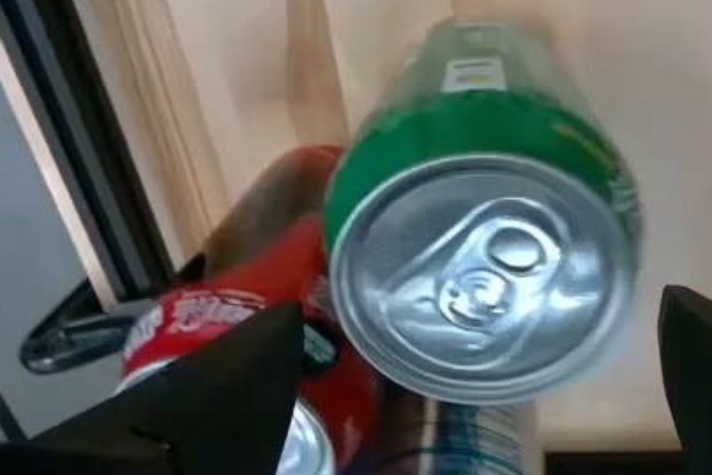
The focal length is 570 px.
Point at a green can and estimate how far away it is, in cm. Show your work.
Pixel: (481, 211)
Endpoints: (360, 132), (623, 320)
Span in the image = √((623 − 360)² + (320 − 132)²) = 323 px
True span ≈ 5.8 cm
Distance from the camera = focal length × true span / span in the image = 570 × 5.8 / 323 = 10.2 cm
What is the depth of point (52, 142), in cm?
22.5
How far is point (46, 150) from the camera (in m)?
0.233
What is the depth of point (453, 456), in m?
0.138
